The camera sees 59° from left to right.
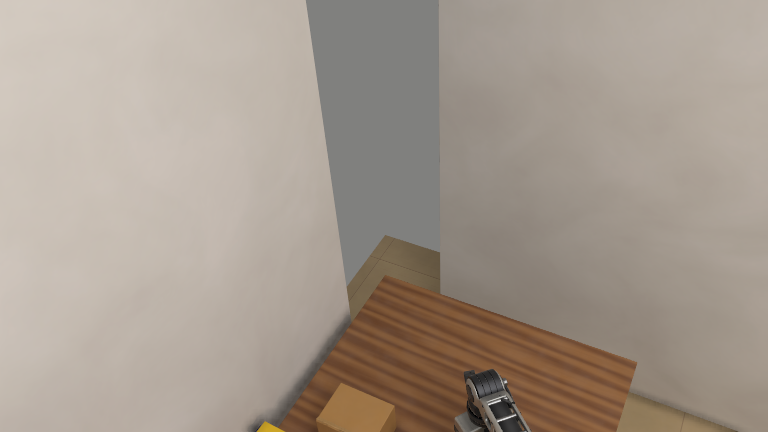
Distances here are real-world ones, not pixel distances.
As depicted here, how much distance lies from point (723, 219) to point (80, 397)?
163.9cm

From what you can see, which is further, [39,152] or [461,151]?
[461,151]

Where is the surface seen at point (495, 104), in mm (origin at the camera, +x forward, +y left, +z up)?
(1983, -325, 325)

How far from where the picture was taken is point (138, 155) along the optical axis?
3.275 ft

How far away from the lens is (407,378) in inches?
65.76

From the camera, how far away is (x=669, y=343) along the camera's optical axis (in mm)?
2243

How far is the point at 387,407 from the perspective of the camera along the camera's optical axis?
1.51m

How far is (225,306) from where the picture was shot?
131.1 cm

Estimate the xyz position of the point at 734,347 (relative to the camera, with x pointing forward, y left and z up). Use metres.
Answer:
(2.122, -1.092, -0.410)

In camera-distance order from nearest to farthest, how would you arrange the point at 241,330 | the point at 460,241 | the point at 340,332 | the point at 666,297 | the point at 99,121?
the point at 99,121 → the point at 241,330 → the point at 340,332 → the point at 666,297 → the point at 460,241

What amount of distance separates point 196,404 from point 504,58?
1.20 metres

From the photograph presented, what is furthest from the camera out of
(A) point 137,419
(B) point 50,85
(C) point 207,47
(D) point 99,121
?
(A) point 137,419

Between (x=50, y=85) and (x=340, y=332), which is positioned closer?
(x=50, y=85)

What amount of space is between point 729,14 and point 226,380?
53.51 inches

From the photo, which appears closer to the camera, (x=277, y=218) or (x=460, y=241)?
(x=277, y=218)

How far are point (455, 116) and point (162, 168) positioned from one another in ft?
3.92

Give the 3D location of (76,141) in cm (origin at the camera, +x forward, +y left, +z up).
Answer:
(89.3, 40.3, 9.8)

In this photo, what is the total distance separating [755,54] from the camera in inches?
61.32

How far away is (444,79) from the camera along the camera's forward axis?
6.609 feet

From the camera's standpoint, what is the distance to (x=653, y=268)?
6.827 ft

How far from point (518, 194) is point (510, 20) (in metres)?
0.58

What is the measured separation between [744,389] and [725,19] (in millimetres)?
1274

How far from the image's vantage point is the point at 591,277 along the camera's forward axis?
7.302ft
